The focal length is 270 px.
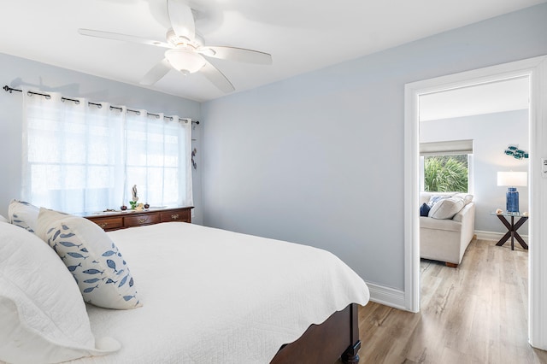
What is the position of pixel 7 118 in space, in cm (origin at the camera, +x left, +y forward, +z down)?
(261, 267, -62)

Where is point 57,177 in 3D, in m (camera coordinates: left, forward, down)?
(2.31, 2.90, -0.05)

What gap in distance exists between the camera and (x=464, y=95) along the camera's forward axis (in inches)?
159

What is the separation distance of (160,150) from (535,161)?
12.9 ft

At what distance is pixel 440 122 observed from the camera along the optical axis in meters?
5.80

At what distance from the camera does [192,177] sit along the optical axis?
4289 mm

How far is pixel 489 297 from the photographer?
269 cm

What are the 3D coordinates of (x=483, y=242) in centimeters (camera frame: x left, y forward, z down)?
(-380, 493, 109)

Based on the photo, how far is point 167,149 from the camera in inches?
152

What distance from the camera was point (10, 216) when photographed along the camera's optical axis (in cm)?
149

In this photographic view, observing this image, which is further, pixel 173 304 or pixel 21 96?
pixel 21 96

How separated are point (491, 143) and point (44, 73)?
701cm

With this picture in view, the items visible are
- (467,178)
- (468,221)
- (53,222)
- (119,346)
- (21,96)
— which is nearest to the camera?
(119,346)

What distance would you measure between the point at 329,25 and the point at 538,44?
1486 mm

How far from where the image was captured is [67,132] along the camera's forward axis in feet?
9.75

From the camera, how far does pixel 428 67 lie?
7.77 ft

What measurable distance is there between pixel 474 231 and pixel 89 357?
6.36 meters

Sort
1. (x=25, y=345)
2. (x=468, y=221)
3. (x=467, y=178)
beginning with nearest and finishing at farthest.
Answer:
(x=25, y=345) → (x=468, y=221) → (x=467, y=178)

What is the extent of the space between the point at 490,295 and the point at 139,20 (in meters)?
4.05

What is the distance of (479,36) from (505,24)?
0.53 feet

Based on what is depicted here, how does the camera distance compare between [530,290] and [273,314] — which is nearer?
[273,314]

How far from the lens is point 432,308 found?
2.48m

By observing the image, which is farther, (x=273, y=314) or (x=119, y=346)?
(x=273, y=314)
